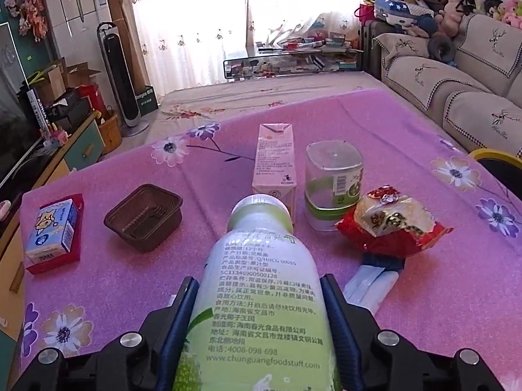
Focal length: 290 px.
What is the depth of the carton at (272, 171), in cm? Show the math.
True size ≈ 3.9 cm
Endpoints: (253, 171), (296, 173)
Size in pixels = sqrt((296 - 253)^2 + (173 - 171)^2) = 43 px
Depth = focal length * true size / size in pixels = 290 * 3.9 / 43 = 26.3 cm
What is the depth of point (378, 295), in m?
0.193
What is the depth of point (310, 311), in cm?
9.2
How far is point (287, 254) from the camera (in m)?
0.113
